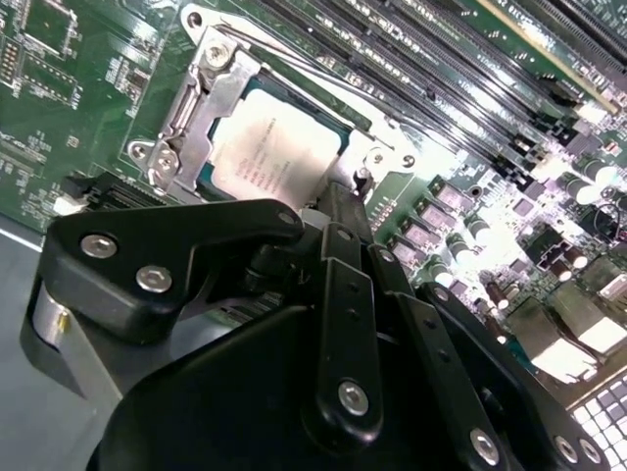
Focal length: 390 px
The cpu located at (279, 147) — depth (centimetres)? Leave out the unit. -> 14.7
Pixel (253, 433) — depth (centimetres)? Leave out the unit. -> 5.8
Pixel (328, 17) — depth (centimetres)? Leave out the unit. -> 13.1
